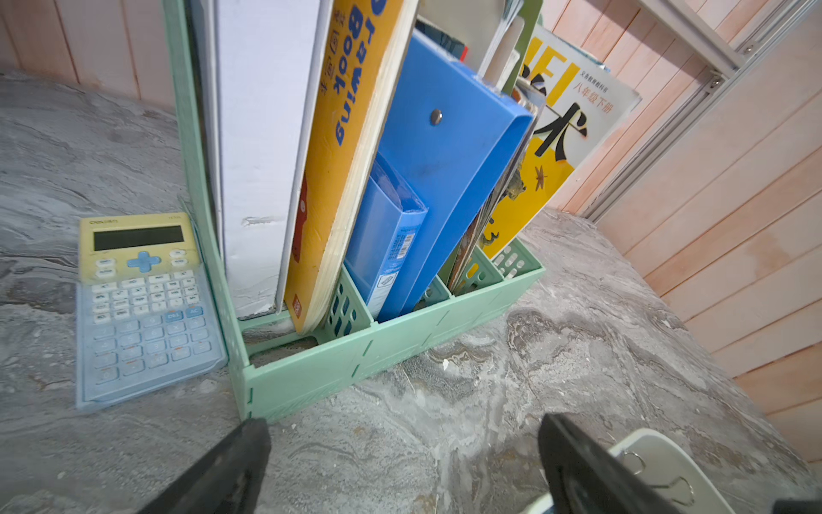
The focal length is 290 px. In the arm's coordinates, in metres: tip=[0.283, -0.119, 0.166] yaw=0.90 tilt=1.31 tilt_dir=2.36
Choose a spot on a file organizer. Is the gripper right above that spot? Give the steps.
File organizer: at (361, 347)
Going straight down, the gripper lands at: (322, 511)
Offset right in the image ≈ 0.000 m
Offset up in the image ≈ 0.077 m
Image right, in the arm's axes = (cos(yaw), sin(yaw)) = (cos(0.90), sin(0.90)) = (0.622, 0.783)
Image up, in the arm's axes = (-sin(yaw), cos(yaw)) = (-0.783, 0.622)
Move = offset right × image right + offset up × image up = 0.000 × (0.622, 0.783) + 0.077 × (-0.783, 0.622) = (-0.060, 0.048) m
Target = tip + move = (0.283, -0.119) + (-0.060, 0.048) = (0.223, -0.071) m
Length of the move = √((-0.060)² + 0.048²) = 0.077 m
Lined up (within 0.02 m)? 0.077 ≥ 0.02, so no
